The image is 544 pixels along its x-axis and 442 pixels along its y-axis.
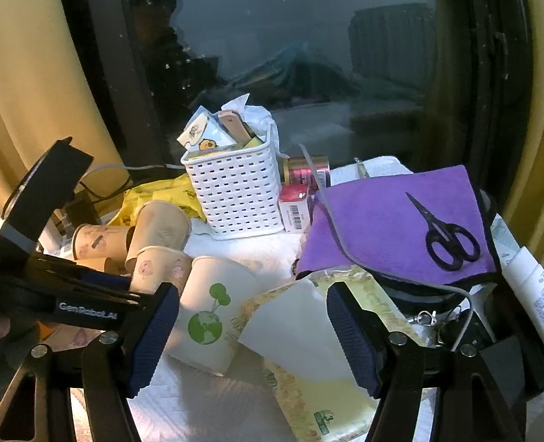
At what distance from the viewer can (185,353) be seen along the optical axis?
0.164 metres

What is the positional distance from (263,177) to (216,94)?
0.715ft

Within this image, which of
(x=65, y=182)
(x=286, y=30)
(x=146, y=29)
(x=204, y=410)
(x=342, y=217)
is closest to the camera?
(x=65, y=182)

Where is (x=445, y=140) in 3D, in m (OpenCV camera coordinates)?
(0.572, -0.256, 0.689)

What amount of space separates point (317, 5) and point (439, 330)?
0.534m

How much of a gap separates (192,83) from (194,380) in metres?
0.413

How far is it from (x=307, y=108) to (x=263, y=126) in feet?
0.817

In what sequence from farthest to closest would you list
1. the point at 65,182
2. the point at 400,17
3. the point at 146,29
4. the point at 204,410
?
1. the point at 400,17
2. the point at 146,29
3. the point at 204,410
4. the point at 65,182

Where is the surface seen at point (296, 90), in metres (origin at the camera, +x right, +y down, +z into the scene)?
(0.049, -0.247, 0.451)

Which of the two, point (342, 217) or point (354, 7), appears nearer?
point (342, 217)

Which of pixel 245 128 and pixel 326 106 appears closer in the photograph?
pixel 245 128

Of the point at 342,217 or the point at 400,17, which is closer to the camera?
the point at 342,217

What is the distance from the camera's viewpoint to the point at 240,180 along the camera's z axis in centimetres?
28.9

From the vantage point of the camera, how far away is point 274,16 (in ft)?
1.173

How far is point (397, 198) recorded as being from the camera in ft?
0.846

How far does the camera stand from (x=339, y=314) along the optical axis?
0.099 m

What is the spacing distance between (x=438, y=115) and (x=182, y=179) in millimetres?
736

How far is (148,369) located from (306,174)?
26.7 centimetres

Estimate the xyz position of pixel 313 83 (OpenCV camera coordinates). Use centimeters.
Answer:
(8.5, -26.6, 45.7)

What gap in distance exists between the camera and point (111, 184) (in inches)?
14.41

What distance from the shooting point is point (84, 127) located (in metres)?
0.295

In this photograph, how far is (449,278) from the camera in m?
0.178

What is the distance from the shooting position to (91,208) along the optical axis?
0.331 metres
